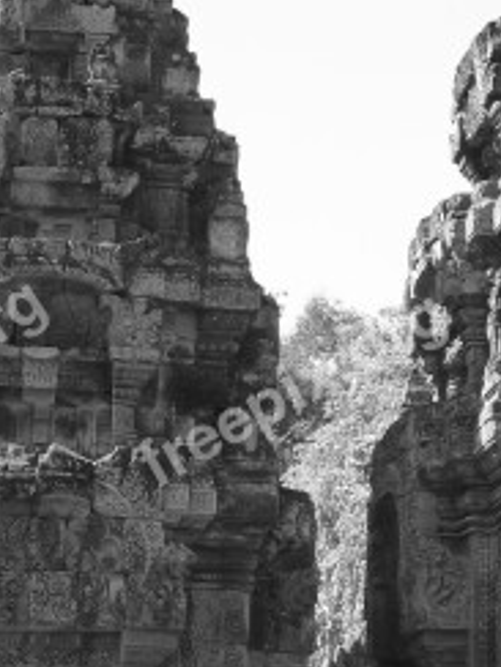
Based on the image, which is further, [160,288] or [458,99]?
[458,99]

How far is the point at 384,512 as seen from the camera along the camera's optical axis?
19659 mm

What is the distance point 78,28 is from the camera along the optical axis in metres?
19.5

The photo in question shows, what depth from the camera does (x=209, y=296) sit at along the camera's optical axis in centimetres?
1795

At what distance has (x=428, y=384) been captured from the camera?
65.5ft

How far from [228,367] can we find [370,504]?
9.25 feet

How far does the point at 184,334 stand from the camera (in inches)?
701

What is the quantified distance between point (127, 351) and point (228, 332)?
129 centimetres

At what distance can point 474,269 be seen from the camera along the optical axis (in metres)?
19.3

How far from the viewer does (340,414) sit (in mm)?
60146

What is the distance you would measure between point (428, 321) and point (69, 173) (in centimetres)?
416

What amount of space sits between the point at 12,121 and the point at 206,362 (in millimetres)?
2792

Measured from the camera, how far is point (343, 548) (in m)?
46.5

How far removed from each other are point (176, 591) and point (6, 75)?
556cm

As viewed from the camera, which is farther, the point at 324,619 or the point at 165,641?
the point at 324,619

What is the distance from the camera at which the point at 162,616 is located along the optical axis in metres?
15.7

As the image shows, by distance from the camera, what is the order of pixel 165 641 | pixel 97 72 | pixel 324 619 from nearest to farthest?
pixel 165 641
pixel 97 72
pixel 324 619

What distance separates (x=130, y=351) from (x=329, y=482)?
3579 cm

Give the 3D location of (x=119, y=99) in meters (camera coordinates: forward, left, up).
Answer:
(18.61, 1.21, 2.15)

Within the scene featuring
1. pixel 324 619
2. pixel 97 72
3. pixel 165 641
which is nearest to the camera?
pixel 165 641

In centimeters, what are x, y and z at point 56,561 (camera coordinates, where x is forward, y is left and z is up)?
(1602, 157, -185)

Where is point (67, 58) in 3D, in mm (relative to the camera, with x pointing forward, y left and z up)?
(19522, 1764, 2646)
